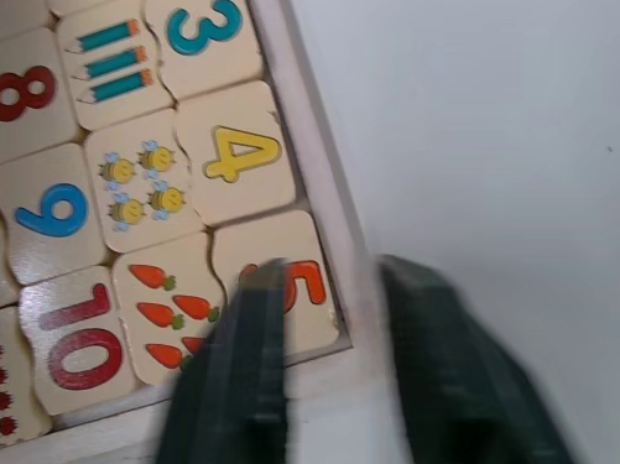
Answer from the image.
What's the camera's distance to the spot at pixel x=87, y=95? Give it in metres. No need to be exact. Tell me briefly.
The depth of the spot at pixel x=87, y=95 is 0.14 m.
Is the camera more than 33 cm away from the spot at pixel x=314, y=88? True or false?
false
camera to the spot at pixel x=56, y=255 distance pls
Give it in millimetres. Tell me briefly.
The z-distance from the camera to the spot at pixel x=56, y=255 is 135 mm.
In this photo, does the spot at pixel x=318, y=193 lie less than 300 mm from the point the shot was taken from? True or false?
true
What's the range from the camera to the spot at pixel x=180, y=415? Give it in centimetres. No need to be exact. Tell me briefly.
Seen from the camera, the spot at pixel x=180, y=415 lies at a depth of 6 cm.
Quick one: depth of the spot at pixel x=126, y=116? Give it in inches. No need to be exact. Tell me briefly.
In this image, the depth of the spot at pixel x=126, y=116 is roughly 5 in.
